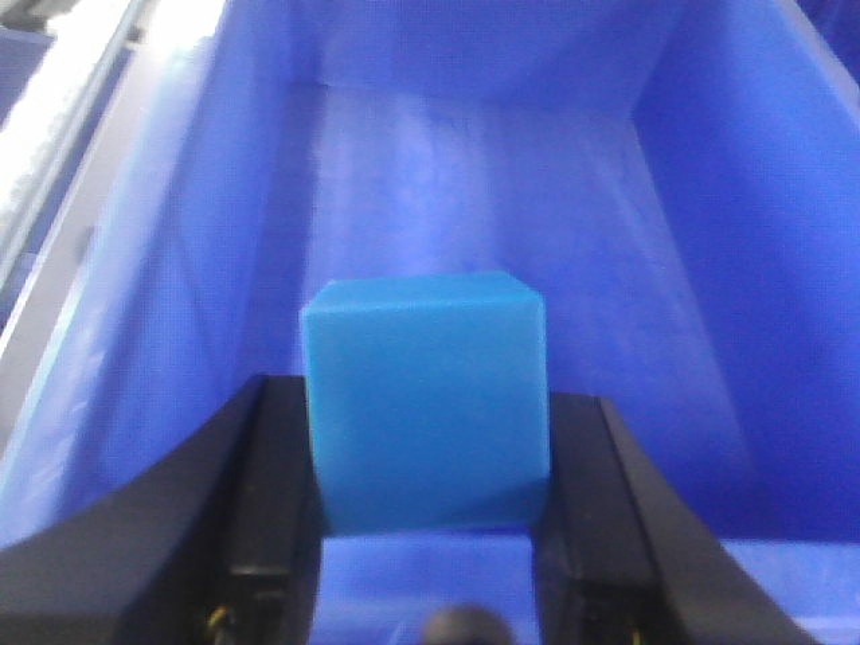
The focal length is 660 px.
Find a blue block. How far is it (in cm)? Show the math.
Pixel: (425, 366)
Edge pixels: (420, 277), (435, 527)
Size in the image = sqrt((435 - 420)^2 + (527 - 277)^2) = 250 px
True size: about 3.8 cm
Distance = focal length * true size / size in the image = 660 * 3.8 / 250 = 10.0 cm
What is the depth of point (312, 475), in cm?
9.7
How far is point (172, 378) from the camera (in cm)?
26.0
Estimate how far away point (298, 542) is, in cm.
8.3
